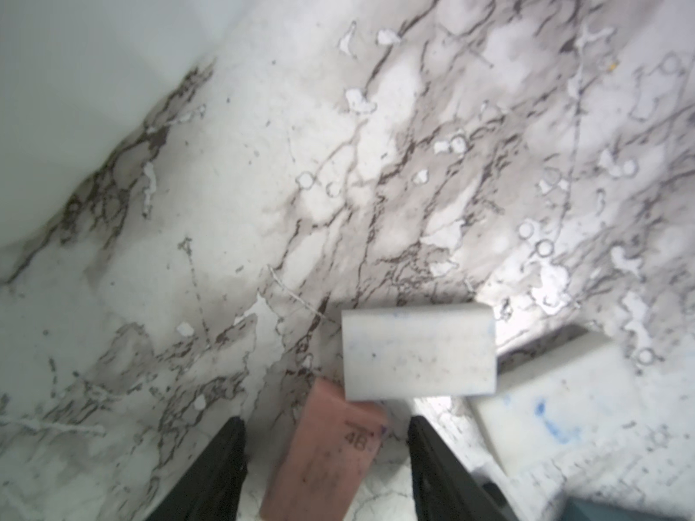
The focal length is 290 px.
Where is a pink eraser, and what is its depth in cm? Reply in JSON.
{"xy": [335, 443], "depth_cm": 8.1}
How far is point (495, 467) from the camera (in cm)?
9.1
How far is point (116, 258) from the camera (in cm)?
8.5
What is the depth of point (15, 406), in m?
0.090
